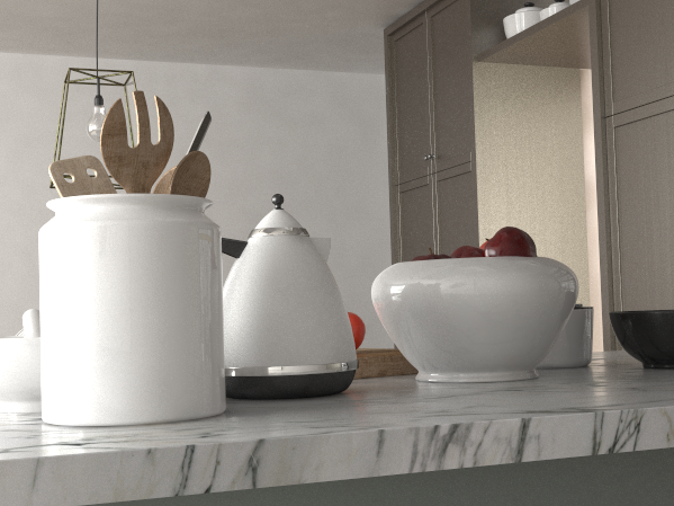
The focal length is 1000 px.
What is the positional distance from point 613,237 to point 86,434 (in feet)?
9.88

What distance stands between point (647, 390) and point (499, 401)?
18cm

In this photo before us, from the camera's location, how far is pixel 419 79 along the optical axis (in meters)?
5.22

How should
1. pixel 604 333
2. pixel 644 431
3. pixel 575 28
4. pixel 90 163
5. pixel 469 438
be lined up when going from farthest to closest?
pixel 575 28 > pixel 604 333 > pixel 90 163 > pixel 644 431 > pixel 469 438

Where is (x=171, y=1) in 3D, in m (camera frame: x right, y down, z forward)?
(-0.82, -1.25, 5.01)

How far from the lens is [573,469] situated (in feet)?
3.17

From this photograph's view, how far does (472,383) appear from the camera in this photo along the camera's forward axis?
1.23 meters

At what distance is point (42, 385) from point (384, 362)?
580 mm

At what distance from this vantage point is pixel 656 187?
11.1 ft

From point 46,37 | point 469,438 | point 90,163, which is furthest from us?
point 46,37

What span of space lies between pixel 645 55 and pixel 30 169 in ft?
12.4

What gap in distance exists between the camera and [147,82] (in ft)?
20.2

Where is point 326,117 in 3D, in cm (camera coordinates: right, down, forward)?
(-7, -88, 653)

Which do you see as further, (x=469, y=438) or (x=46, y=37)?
(x=46, y=37)

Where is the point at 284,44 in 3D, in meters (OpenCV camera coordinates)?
(-0.31, -1.22, 5.87)

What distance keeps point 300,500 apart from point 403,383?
417 millimetres

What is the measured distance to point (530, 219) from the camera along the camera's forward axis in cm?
463

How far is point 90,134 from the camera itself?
336cm

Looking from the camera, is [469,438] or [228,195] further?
[228,195]

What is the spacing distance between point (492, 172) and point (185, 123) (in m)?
2.37

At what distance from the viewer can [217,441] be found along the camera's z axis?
768 mm

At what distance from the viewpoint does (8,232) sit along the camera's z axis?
5838 mm

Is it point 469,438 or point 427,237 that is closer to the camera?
point 469,438
